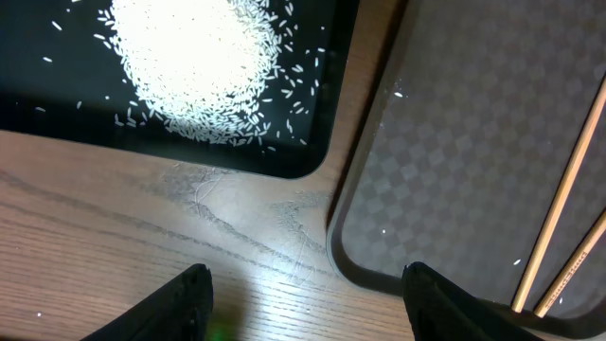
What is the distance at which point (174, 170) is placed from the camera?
0.794ft

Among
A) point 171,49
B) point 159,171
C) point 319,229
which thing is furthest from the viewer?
point 319,229

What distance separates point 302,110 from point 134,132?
12.7 cm

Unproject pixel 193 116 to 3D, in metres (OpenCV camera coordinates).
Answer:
(-0.084, -0.041, 0.230)

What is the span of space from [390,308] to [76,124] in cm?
30.4

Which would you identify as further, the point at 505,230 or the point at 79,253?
the point at 505,230

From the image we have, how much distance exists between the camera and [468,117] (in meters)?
0.248

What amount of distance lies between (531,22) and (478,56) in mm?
47

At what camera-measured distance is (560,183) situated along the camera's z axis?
0.266m

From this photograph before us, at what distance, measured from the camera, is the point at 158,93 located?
22.5 centimetres

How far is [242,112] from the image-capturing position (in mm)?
233

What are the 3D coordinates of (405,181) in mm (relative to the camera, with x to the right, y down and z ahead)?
(83, 8, 255)

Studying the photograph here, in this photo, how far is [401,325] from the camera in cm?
29.2

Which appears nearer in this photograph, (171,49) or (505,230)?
(171,49)

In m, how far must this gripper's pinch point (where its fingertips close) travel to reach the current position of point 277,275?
0.184

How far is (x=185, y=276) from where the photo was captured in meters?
0.084

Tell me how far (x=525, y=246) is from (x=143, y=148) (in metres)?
0.334

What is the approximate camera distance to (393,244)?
0.874ft

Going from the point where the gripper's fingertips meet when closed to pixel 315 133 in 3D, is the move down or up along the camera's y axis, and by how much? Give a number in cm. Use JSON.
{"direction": "up", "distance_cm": 6.3}

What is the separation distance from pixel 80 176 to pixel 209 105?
0.117m

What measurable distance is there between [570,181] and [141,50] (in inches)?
14.36

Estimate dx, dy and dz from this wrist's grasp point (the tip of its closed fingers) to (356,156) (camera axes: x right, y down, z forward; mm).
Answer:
(41, -45, 149)

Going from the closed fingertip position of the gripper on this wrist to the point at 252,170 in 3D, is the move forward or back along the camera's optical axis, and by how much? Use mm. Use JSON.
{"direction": "forward", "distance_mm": 133}

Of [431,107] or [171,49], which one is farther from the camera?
[431,107]

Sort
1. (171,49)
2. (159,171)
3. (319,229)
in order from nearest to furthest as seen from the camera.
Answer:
(171,49) < (159,171) < (319,229)

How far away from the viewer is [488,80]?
0.795 ft

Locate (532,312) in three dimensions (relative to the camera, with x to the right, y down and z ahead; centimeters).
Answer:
(21.8, 13.5, 29.2)
